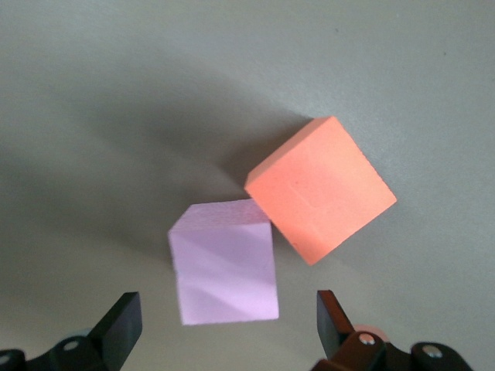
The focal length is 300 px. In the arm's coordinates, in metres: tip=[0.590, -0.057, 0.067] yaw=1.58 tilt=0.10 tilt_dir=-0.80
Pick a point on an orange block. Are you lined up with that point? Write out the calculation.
Orange block: at (319, 188)
Where the gripper would land: (231, 287)
Error right in the image ≈ 0.048 m
Error up in the image ≈ 0.059 m
Image right, in the arm's axes = (cos(yaw), sin(yaw)) = (cos(1.58), sin(1.58)) = (-0.009, 1.000)
Image up, in the arm's axes = (-sin(yaw), cos(yaw)) = (-1.000, -0.009)
Move = error right × image right + error up × image up = 0.048 × (-0.009, 1.000) + 0.059 × (-1.000, -0.009) = (-0.059, 0.047) m
Goal = tip + move = (0.590, -0.057) + (-0.059, 0.047) = (0.531, -0.010) m
Distance to move = √((-0.059)² + 0.047²) = 0.075 m
Lined up (within 0.02 m)? 0.075 ≥ 0.02, so no
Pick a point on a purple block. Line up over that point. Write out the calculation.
Purple block: at (220, 239)
Where the gripper would land: (231, 287)
Error right in the image ≈ -0.006 m
Error up in the image ≈ 0.029 m
Image right, in the arm's axes = (cos(yaw), sin(yaw)) = (cos(1.58), sin(1.58)) = (-0.009, 1.000)
Image up, in the arm's axes = (-sin(yaw), cos(yaw)) = (-1.000, -0.009)
Move = error right × image right + error up × image up = -0.006 × (-0.009, 1.000) + 0.029 × (-1.000, -0.009) = (-0.029, -0.006) m
Goal = tip + move = (0.590, -0.057) + (-0.029, -0.006) = (0.561, -0.063) m
Distance to move = √((-0.029)² + (-0.006)²) = 0.030 m
Lined up before the move (within 0.02 m)? 0.030 ≥ 0.02, so no
